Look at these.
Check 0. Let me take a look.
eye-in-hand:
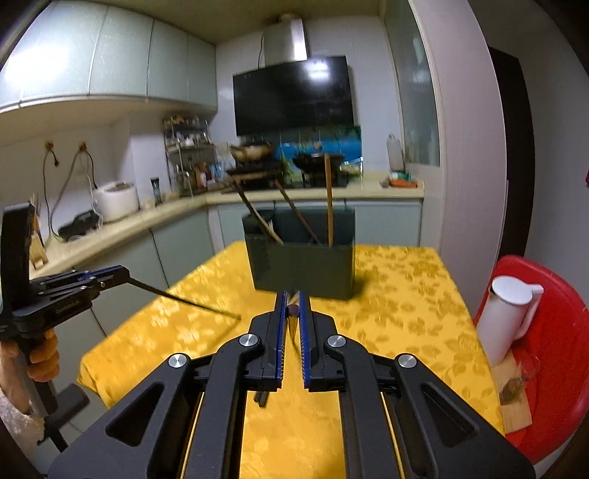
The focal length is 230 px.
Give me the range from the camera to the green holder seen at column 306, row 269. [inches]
About 16.4 inches
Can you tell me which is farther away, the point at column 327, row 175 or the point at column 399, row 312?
The point at column 399, row 312
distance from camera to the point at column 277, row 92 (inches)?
About 51.7 inches
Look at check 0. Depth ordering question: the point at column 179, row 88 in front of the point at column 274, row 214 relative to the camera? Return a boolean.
False
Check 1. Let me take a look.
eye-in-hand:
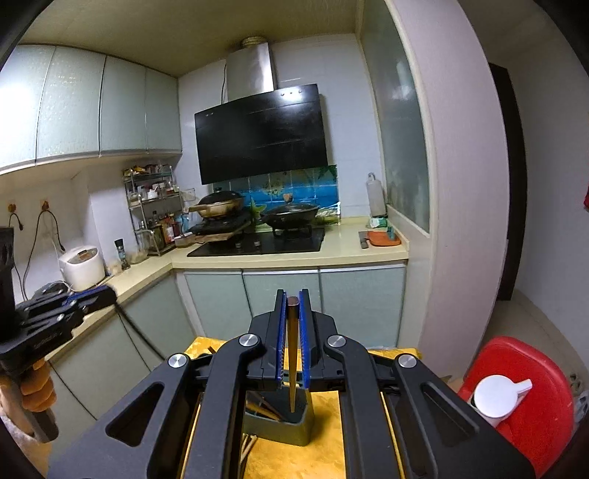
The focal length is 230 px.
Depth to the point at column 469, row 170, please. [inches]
About 19.1 inches
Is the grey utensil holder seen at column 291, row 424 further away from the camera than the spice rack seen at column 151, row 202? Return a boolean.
False
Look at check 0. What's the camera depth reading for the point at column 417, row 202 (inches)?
About 37.6 inches
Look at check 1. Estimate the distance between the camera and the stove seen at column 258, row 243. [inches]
About 47.4 inches
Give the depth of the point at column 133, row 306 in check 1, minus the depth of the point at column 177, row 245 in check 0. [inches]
-9.2 inches
